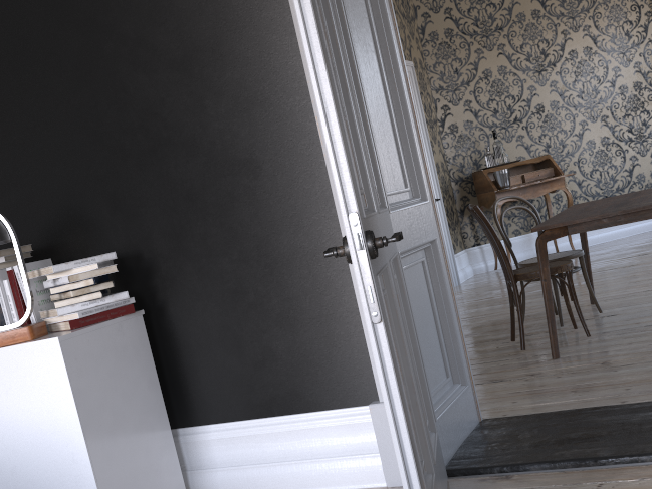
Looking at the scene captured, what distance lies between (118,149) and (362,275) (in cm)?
184

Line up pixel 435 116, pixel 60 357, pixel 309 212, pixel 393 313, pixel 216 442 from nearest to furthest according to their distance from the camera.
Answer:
pixel 393 313
pixel 60 357
pixel 309 212
pixel 216 442
pixel 435 116

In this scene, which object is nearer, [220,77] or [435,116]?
[220,77]

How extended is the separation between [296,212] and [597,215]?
2.17m

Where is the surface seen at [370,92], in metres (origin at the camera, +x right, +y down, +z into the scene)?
(0.18, -0.61, 3.70)

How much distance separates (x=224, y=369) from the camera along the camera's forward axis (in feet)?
12.3

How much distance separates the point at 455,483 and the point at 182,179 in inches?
64.8

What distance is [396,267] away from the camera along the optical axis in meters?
3.29

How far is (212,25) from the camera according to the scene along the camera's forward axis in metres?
3.58

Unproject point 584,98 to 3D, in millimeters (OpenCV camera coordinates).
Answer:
(3108, -1744, 11213)

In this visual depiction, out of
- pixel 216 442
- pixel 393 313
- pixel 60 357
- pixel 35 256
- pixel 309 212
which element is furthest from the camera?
pixel 35 256

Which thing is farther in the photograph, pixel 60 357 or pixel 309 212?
pixel 309 212

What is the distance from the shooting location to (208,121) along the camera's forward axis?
364 centimetres

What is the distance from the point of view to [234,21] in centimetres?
354

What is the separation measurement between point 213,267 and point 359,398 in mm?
815

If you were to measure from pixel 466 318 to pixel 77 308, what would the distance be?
14.8ft

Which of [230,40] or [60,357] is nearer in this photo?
[60,357]

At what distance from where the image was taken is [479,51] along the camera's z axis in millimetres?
10957

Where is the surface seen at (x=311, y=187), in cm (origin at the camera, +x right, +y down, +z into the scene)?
(-6, -22, 350)

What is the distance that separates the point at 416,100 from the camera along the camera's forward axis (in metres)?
10.0

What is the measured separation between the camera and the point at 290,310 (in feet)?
11.8

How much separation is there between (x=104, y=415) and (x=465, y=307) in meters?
5.23

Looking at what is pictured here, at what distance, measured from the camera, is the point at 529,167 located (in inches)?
428
